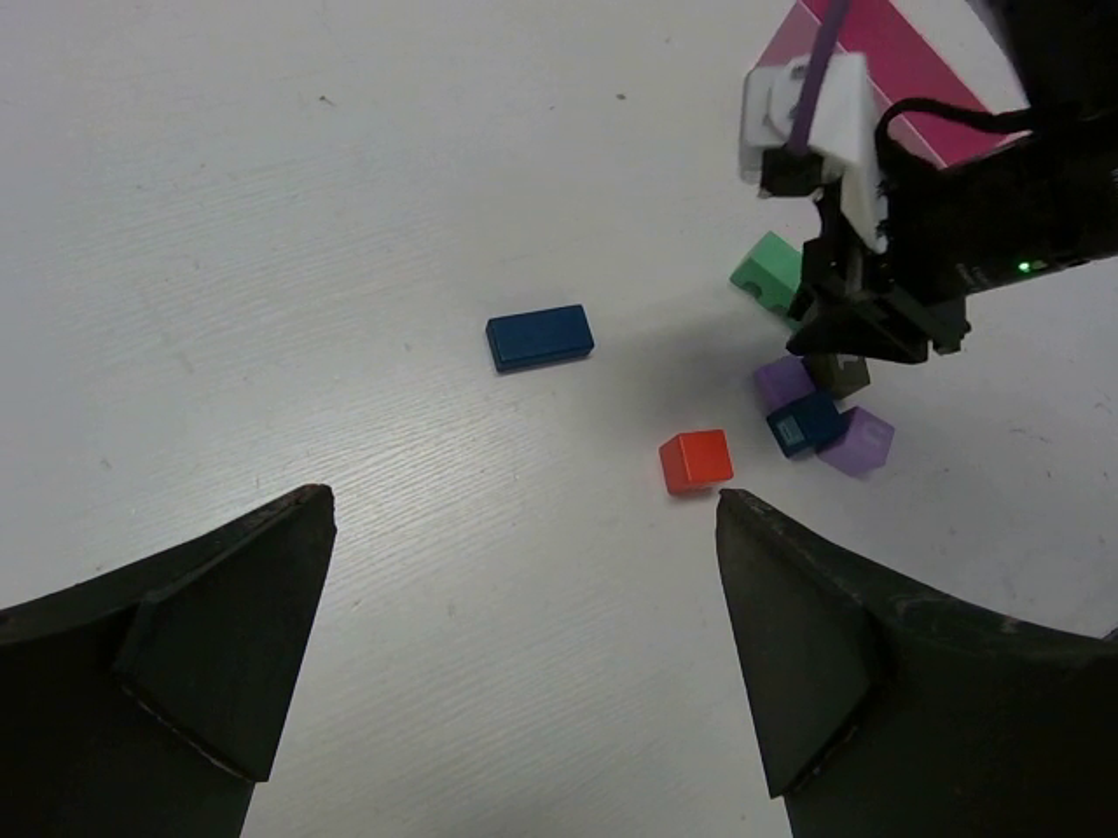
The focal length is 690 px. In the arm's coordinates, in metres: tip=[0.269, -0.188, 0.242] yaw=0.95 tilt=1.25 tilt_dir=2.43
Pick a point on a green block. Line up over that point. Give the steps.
Green block: at (766, 274)
Where the gripper would land: (423, 603)
Offset right in the picture ≈ 0.202 m
Offset up in the picture ≈ 0.208 m
Picture right, in the arm's axes = (cos(yaw), sin(yaw)) = (cos(0.95), sin(0.95)) = (0.582, 0.813)
Picture up, in the arm's axes = (-sin(yaw), cos(yaw)) = (-0.813, 0.582)
Move = offset right × picture right + offset up × picture up = 0.202 × (0.582, 0.813) + 0.208 × (-0.813, 0.582) = (-0.052, 0.285) m
Target = tip + move = (0.269, -0.188) + (-0.052, 0.285) = (0.217, 0.097) m
Distance to move = √((-0.052)² + 0.285²) = 0.290 m
Lined up before moving (within 0.02 m)? 0.290 ≥ 0.02, so no
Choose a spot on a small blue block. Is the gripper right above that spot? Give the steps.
Small blue block: at (552, 336)
Where the gripper would land: (423, 603)
Offset right in the picture ≈ 0.064 m
Offset up in the picture ≈ 0.154 m
Picture right, in the arm's axes = (cos(yaw), sin(yaw)) = (cos(0.95), sin(0.95)) = (0.582, 0.813)
Picture up, in the arm's axes = (-sin(yaw), cos(yaw)) = (-0.813, 0.582)
Move = offset right × picture right + offset up × picture up = 0.064 × (0.582, 0.813) + 0.154 × (-0.813, 0.582) = (-0.088, 0.142) m
Target = tip + move = (0.269, -0.188) + (-0.088, 0.142) = (0.181, -0.046) m
Distance to move = √((-0.088)² + 0.142²) = 0.167 m
Lined up (within 0.02 m)? 0.167 ≥ 0.02, so no
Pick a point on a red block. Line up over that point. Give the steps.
Red block: at (696, 458)
Where the gripper would land: (423, 603)
Offset right in the picture ≈ 0.144 m
Offset up in the picture ≈ 0.081 m
Picture right, in the arm's axes = (cos(yaw), sin(yaw)) = (cos(0.95), sin(0.95)) = (0.582, 0.813)
Picture up, in the arm's axes = (-sin(yaw), cos(yaw)) = (-0.813, 0.582)
Move = offset right × picture right + offset up × picture up = 0.144 × (0.582, 0.813) + 0.081 × (-0.813, 0.582) = (0.018, 0.164) m
Target = tip + move = (0.269, -0.188) + (0.018, 0.164) = (0.287, -0.024) m
Distance to move = √(0.018² + 0.164²) = 0.165 m
Lined up before moving (within 0.02 m)? 0.165 ≥ 0.02, so no
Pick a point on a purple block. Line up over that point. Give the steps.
Purple block: at (860, 453)
Where the gripper would land: (423, 603)
Offset right in the picture ≈ 0.255 m
Offset up in the picture ≈ 0.092 m
Picture right, in the arm's axes = (cos(yaw), sin(yaw)) = (cos(0.95), sin(0.95)) = (0.582, 0.813)
Picture up, in the arm's axes = (-sin(yaw), cos(yaw)) = (-0.813, 0.582)
Move = offset right × picture right + offset up × picture up = 0.255 × (0.582, 0.813) + 0.092 × (-0.813, 0.582) = (0.074, 0.261) m
Target = tip + move = (0.269, -0.188) + (0.074, 0.261) = (0.343, 0.073) m
Distance to move = √(0.074² + 0.261²) = 0.271 m
Lined up before moving (within 0.02 m)? 0.271 ≥ 0.02, so no
